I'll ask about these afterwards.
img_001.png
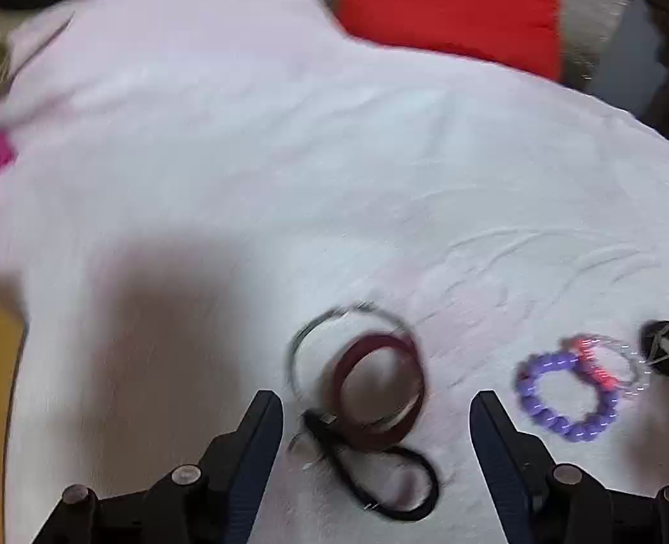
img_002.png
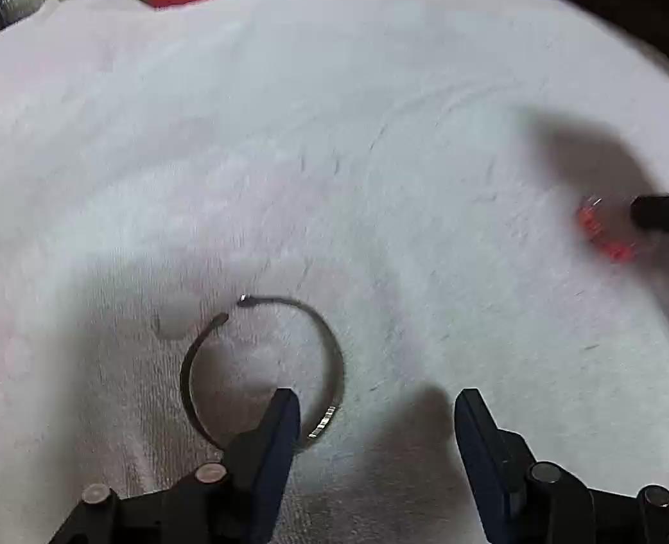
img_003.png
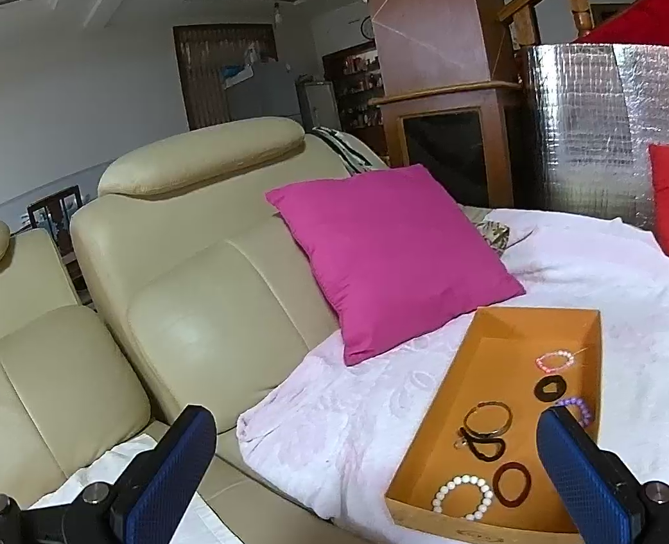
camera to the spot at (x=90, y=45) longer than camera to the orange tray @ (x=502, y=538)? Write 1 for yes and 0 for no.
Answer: 1
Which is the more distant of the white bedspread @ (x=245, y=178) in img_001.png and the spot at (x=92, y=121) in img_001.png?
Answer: the spot at (x=92, y=121) in img_001.png
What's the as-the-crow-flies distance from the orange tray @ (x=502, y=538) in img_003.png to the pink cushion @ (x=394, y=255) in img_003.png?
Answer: About 492 mm.
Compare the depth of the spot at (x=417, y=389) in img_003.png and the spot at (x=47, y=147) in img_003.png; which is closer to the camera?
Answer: The spot at (x=417, y=389) in img_003.png is closest.
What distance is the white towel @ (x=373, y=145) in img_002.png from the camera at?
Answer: Its depth is about 195 mm.
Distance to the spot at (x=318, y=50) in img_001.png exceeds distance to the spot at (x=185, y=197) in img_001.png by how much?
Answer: Approximately 144 mm.
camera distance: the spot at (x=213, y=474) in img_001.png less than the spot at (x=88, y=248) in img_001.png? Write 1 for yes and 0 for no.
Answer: 1
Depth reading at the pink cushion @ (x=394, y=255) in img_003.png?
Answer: The camera is 681 mm from the pink cushion @ (x=394, y=255) in img_003.png.
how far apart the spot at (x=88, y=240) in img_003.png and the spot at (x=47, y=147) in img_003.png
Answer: Just about 3542 mm.
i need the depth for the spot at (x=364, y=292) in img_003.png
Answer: Roughly 655 mm from the viewpoint.
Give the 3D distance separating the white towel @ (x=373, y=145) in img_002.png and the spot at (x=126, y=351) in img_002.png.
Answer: The distance is about 152 mm.
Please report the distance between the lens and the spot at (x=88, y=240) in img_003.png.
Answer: The camera is 669 mm from the spot at (x=88, y=240) in img_003.png.
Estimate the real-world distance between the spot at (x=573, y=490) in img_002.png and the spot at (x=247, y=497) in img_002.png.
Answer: They're about 69 mm apart.
